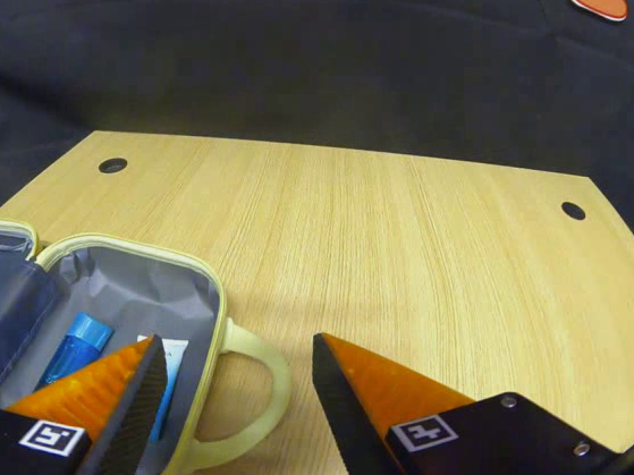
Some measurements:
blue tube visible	true
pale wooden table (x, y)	[411, 244]
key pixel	not in the image
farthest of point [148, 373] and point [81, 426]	point [148, 373]
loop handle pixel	[255, 396]
